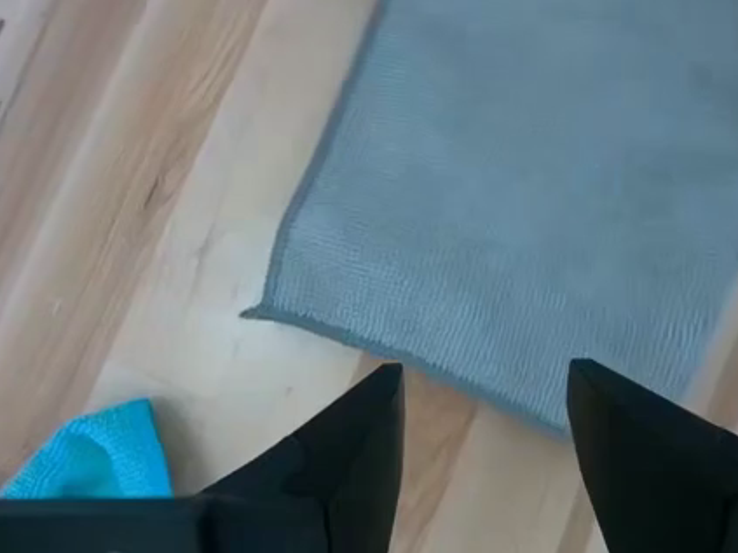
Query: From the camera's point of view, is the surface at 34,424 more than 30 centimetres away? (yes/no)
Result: No
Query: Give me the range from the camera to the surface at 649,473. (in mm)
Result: ~69 millimetres
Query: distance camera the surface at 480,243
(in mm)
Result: ~204 millimetres
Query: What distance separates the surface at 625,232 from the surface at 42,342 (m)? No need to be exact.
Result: ~0.22 metres
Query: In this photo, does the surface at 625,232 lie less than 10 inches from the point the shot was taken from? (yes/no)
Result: Yes
